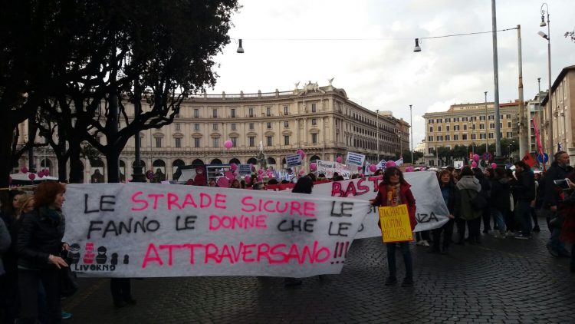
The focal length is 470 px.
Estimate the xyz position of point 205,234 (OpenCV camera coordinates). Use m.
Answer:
(-1.08, 0.96, 6.27)

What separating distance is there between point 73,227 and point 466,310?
4899 millimetres

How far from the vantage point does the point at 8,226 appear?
16.1 feet

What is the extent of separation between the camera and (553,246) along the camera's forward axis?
8.60 metres

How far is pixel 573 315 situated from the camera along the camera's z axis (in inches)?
205

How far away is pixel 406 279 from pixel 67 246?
4437 millimetres

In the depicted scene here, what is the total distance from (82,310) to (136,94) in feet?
52.4

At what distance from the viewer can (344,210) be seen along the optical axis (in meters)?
6.87

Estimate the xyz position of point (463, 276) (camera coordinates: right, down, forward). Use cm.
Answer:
(270, 175, 725)

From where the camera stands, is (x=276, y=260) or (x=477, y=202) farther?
(x=477, y=202)

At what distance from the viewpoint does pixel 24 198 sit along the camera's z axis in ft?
16.6

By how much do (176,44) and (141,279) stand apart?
916 centimetres

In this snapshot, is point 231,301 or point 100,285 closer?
point 231,301

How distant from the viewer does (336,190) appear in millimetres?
10234

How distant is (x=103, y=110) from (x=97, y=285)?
245ft

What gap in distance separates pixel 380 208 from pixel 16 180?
2709cm

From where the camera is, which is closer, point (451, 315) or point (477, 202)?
point (451, 315)

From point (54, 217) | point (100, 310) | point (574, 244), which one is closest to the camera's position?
point (54, 217)

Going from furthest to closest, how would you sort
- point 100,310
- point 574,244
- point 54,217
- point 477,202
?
point 477,202 → point 574,244 → point 100,310 → point 54,217

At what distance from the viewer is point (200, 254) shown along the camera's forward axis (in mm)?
6184

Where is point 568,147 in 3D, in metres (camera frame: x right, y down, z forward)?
(26.55, -1.41, 44.69)

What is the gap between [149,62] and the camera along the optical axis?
62.0 feet

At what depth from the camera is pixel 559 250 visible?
8.52 m
